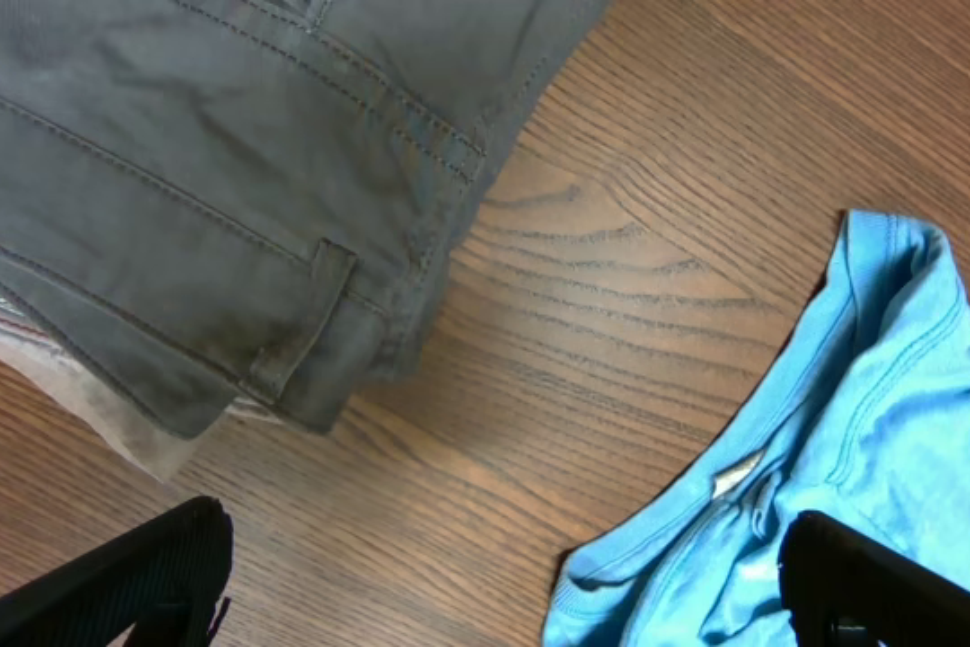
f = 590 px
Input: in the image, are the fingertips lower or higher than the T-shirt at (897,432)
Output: The fingertips are lower in the image.
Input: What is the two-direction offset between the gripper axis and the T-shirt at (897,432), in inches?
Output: In the gripper frame, pointing the fingers straight at the T-shirt at (897,432) calls for a shift of 6.8 in to the right and 3.3 in down.
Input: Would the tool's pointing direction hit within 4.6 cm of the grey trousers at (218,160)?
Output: no
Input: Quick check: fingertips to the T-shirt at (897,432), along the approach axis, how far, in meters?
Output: 0.139 m along the approach axis.
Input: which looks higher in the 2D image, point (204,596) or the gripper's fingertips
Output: The gripper's fingertips are higher in the 2D image.
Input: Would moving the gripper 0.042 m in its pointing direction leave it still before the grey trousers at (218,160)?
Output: yes
